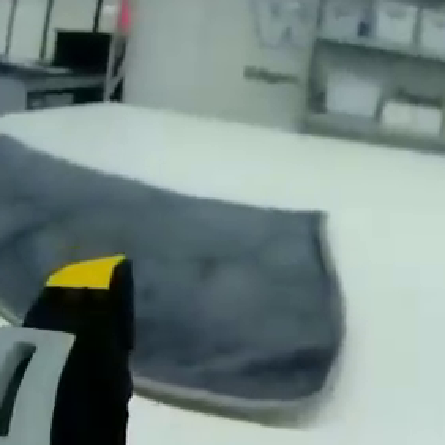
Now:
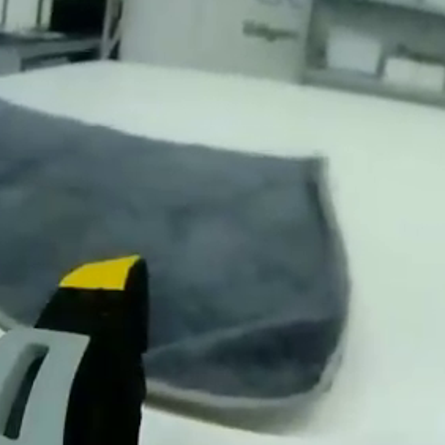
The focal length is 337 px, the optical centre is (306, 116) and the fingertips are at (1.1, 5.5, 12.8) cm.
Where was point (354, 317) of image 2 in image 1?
[352, 340]
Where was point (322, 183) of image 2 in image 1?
[323, 234]
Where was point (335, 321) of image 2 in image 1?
[335, 345]
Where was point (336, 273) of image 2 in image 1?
[336, 308]
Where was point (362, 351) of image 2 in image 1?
[360, 365]
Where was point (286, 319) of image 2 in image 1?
[295, 344]
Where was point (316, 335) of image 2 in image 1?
[319, 356]
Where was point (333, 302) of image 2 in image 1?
[333, 331]
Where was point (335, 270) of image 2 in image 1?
[334, 305]
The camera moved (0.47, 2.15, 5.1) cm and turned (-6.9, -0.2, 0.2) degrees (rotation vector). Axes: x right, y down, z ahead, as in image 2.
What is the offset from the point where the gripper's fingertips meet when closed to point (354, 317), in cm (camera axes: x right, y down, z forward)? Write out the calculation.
Same point in image 1: (352, 340)
Lens distortion: too large to triangulate
Estimated depth ≈ 18.0 cm
Right of the camera ≈ 2.9 cm
Down from the camera ≈ 12.4 cm
From the fingertips = (right, down, depth) - fingertips = (2.9, 12.4, 18.0) - (1.1, 5.5, 12.8) = (1.8, 6.9, 5.2) cm
Would the fingertips close on that exact spot? no
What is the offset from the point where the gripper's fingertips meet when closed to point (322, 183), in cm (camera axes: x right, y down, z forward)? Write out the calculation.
Same point in image 1: (323, 234)
Lens distortion: small
Corrected for the turn = (323, 234) rotated by (6.9, 0.2, -0.2) degrees = (324, 190)
Parallax in y = 190 - 183 = 7 px, too small to triangulate
Estimated depth ≈ 33.8 cm
Right of the camera = (x - centre x) × depth / focal length = (322 - 306) × 33.8 / 337 = 1.6 cm
Down from the camera = (y - centre y) × depth / focal length = (183 - 116) × 33.8 / 337 = 6.7 cm
From the fingertips = (right, down, depth) - fingertips = (1.6, 6.7, 33.8) - (1.1, 5.5, 12.8) = (0.5, 1.2, 21.0) cm
Would the fingertips close on that exact spot? no
